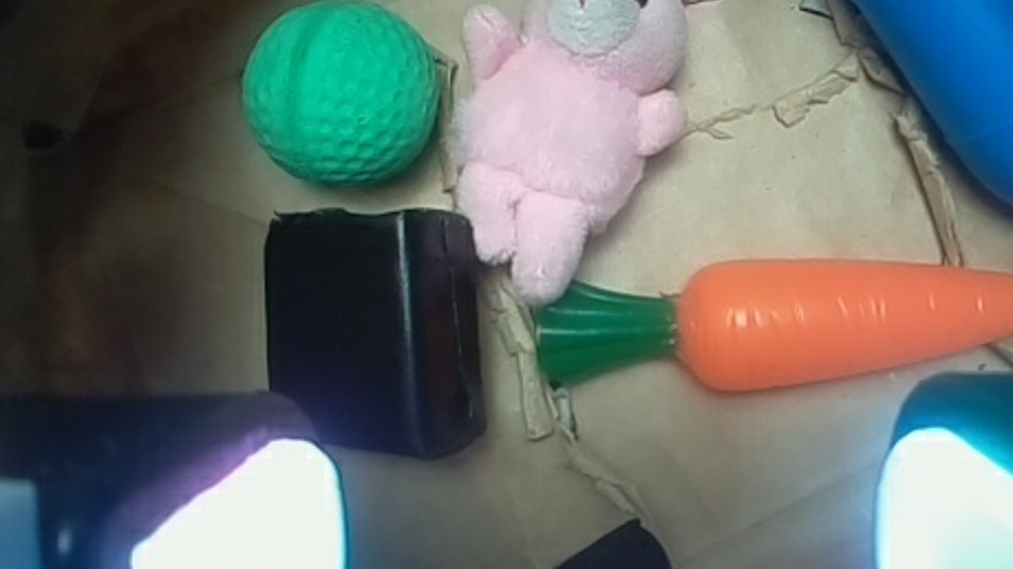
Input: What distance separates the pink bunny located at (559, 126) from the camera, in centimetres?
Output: About 15.5 centimetres.
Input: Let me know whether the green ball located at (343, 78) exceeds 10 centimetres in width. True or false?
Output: false
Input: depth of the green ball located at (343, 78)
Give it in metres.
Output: Depth: 0.146 metres.
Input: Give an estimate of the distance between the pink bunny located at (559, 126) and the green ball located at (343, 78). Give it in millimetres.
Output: Close to 45 millimetres.
